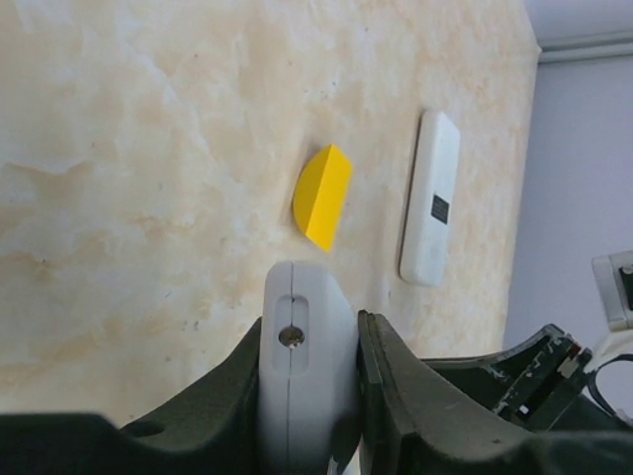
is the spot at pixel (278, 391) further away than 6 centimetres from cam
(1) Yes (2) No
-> (1)
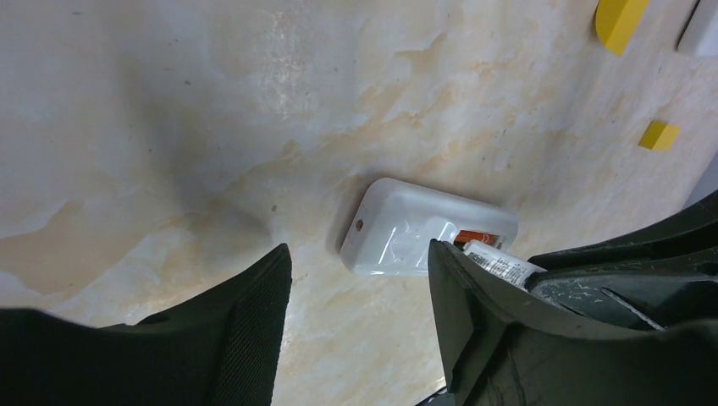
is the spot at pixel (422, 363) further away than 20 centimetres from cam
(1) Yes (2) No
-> (1)
